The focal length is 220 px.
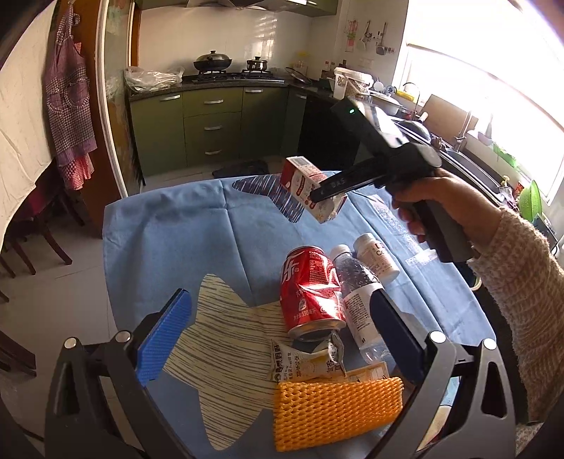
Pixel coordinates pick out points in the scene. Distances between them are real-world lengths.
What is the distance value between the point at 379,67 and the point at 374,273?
70.14 inches

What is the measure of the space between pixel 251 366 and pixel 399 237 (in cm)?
36.1

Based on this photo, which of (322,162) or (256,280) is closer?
(256,280)

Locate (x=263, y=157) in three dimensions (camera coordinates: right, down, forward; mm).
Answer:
(-156, -691, 1941)

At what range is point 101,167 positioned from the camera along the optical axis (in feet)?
2.667

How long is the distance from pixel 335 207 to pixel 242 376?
9.79 inches

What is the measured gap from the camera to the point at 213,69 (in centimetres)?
133.1

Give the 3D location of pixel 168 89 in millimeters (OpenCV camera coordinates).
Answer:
(-778, -989, 1126)

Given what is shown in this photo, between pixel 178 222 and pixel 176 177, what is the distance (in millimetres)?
1557

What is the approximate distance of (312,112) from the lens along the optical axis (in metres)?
1.358

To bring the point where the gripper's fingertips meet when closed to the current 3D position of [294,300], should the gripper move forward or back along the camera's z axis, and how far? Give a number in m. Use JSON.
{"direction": "forward", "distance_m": 0.097}

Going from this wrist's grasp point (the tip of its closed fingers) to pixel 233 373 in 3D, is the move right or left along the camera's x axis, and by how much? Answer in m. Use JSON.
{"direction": "left", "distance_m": 0.051}

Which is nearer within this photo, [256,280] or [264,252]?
[256,280]

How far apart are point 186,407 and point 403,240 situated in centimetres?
45.2

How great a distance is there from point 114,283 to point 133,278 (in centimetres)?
3.9

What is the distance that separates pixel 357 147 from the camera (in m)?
1.115

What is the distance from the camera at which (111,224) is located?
12.27 inches

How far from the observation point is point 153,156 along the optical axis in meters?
1.425

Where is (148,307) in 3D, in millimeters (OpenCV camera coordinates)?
(-174, 100, 235)

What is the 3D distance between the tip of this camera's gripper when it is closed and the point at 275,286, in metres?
0.165

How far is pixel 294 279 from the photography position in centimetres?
24.2

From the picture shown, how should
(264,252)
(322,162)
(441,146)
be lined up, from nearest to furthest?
1. (264,252)
2. (441,146)
3. (322,162)

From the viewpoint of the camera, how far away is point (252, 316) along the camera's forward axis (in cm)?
25.2

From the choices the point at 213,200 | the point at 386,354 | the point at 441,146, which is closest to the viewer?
the point at 386,354

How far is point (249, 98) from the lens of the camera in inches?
57.35

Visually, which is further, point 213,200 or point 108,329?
point 108,329

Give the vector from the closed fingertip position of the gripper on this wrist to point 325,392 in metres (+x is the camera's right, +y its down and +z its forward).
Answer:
(0.044, 0.122, 0.036)
